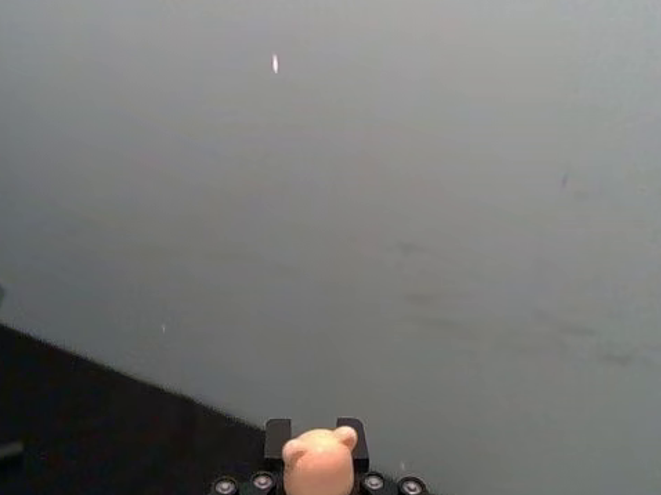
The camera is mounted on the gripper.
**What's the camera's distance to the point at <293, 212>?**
0.489 meters

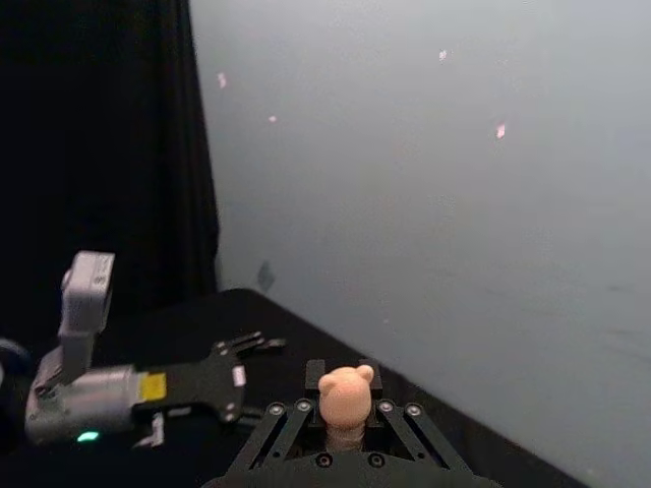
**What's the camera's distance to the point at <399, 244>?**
0.566 meters

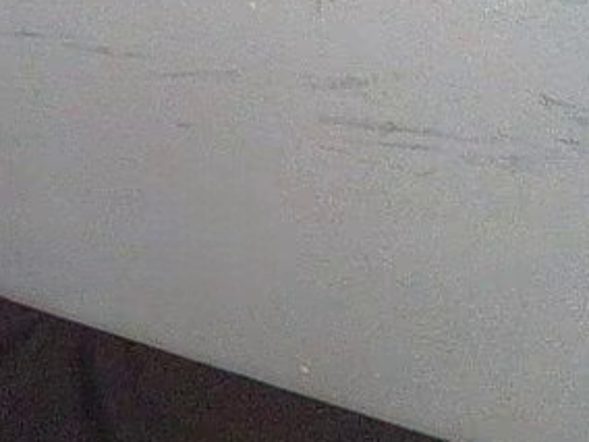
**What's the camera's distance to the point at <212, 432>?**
0.422 meters

